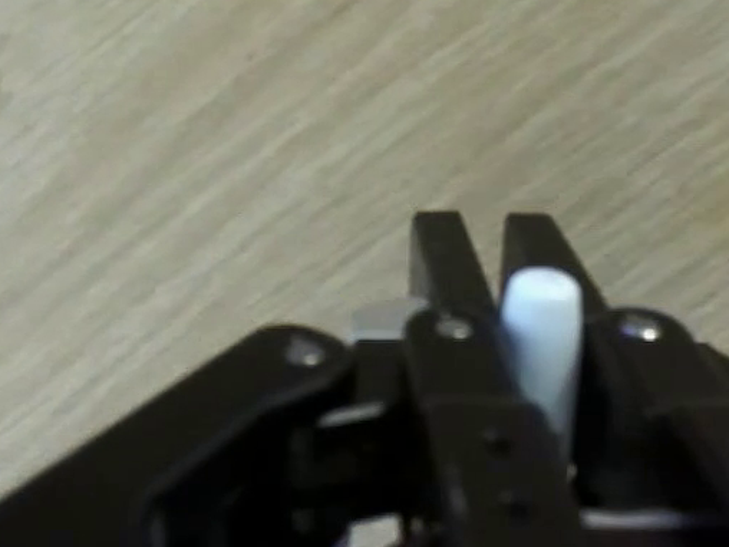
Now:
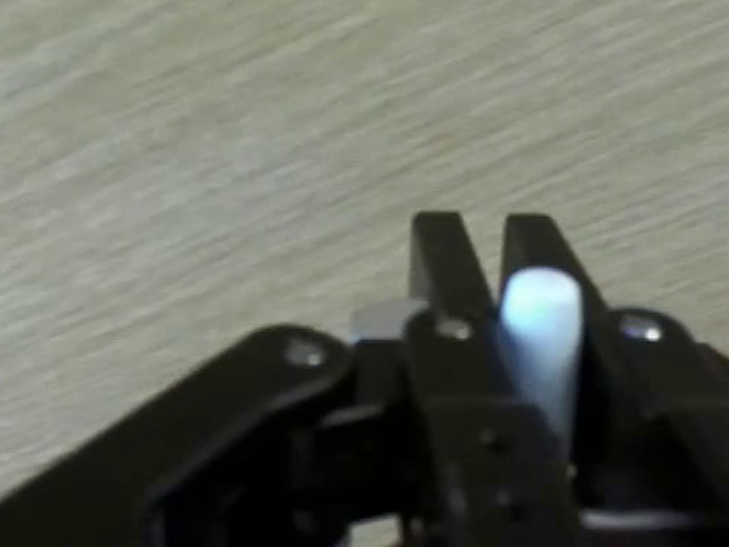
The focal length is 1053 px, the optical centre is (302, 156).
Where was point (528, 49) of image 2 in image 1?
[632, 190]
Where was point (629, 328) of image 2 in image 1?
on the gripper
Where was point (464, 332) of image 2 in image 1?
on the gripper
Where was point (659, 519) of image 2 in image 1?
on the gripper
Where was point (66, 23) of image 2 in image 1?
[179, 266]
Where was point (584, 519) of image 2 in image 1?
on the gripper
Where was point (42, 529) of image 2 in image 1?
on the gripper
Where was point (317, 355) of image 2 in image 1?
on the gripper
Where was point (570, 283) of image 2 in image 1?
on the gripper
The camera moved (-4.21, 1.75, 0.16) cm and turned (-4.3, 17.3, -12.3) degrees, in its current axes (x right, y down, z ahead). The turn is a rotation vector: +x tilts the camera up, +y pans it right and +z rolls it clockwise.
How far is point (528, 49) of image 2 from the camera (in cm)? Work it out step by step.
Same point in image 1: (632, 190)
Lens distortion: small
Corrected for the turn = (632, 190) rotated by (4.3, -17.3, 12.3) degrees = (300, 144)
Parallax in x = 300 - 528 = -228 px
Pixels from centre = 300 - 302 = -2 px
Depth = (focal length * move right - pixels from centre * move ahead) / parallax = (1053 * (-4.21) - (-2) * 0.16) / (-228) = (-4433.13 - (-0.32)) / (-228) = -4432.81 / (-228) = 19.4 cm
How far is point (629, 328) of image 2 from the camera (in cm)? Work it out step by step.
Same point in image 1: it moves with the camera, so can't triangulate
Estimated depth ≈ 12.9 cm
